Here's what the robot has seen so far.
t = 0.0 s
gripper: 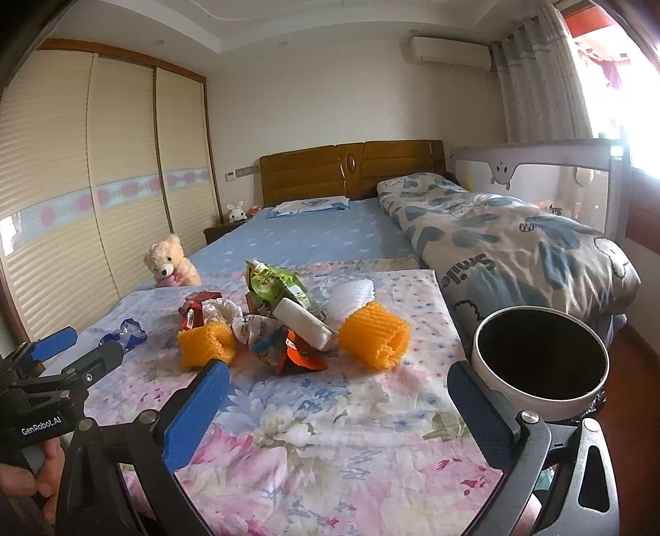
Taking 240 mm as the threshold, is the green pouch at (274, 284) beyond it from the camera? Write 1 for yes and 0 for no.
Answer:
1
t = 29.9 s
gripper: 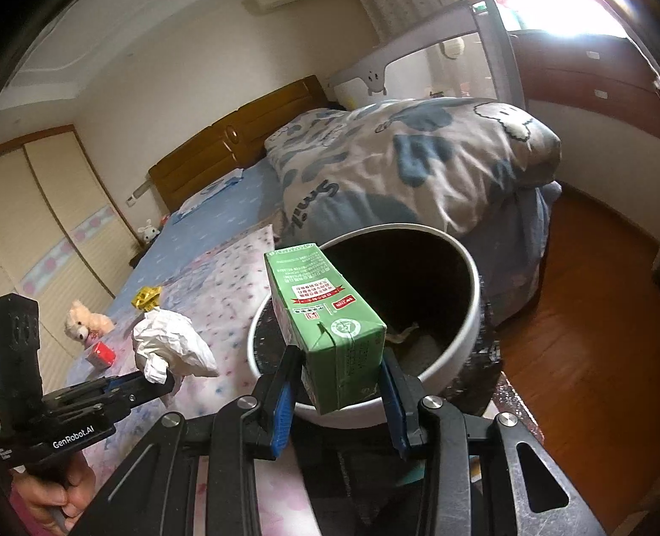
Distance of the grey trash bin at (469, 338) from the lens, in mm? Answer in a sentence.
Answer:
I'd say 139 mm.
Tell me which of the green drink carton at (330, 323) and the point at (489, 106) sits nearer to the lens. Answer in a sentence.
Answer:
The green drink carton at (330, 323) is closer.
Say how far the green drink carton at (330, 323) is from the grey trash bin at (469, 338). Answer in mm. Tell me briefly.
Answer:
roughly 97 mm
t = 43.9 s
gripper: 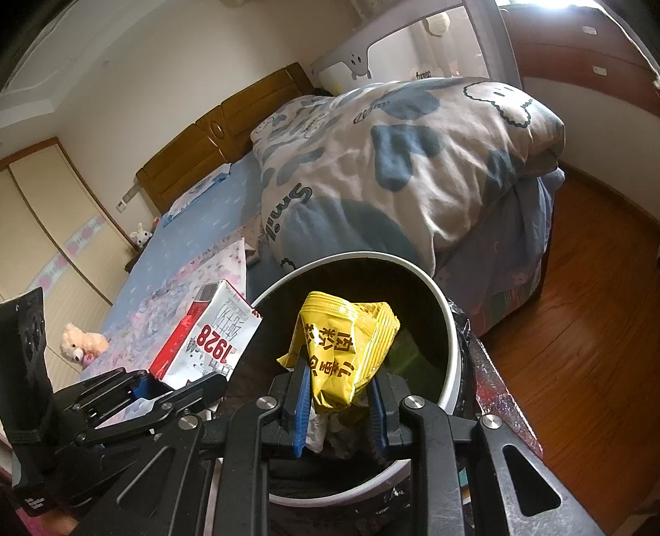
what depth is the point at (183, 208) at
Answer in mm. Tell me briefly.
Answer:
Depth: 1753 mm.
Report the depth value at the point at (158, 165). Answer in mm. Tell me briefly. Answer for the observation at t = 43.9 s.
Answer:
Estimated at 1892 mm.
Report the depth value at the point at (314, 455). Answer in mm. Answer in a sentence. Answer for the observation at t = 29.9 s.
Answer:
The depth is 157 mm.
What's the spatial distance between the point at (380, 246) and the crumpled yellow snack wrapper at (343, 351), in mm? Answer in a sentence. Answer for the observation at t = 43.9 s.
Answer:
I get 230 mm.
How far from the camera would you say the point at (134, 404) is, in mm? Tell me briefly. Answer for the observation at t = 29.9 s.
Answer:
122 mm or so.
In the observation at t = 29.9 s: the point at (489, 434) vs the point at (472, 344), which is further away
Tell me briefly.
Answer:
Farther: the point at (472, 344)
